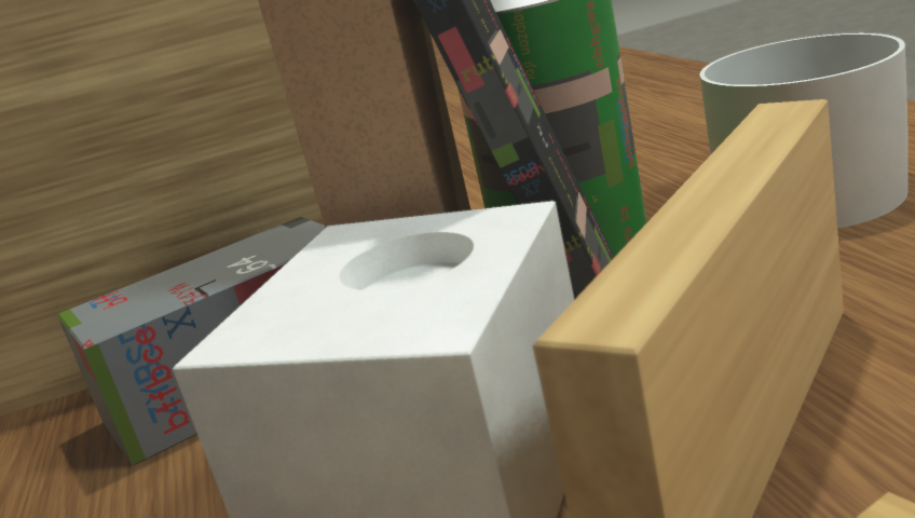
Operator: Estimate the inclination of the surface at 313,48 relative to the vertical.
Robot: ~0 deg
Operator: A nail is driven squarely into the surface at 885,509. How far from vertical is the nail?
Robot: ~0 deg
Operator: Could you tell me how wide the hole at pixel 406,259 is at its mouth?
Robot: ~1.5in
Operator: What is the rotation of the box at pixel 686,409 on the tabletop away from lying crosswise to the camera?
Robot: ~58 deg
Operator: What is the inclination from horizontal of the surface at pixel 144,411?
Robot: ~90 deg
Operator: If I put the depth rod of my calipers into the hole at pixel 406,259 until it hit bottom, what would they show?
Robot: ~0.4in
